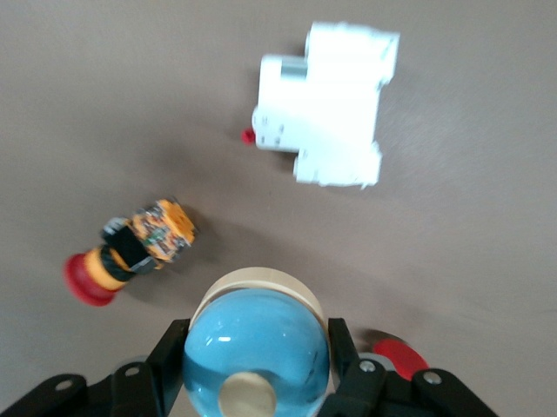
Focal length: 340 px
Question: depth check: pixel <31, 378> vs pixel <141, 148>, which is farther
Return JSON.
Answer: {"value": "pixel <31, 378>"}

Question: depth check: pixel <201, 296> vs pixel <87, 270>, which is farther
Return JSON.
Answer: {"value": "pixel <201, 296>"}

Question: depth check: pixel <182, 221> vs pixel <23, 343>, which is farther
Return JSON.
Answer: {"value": "pixel <23, 343>"}

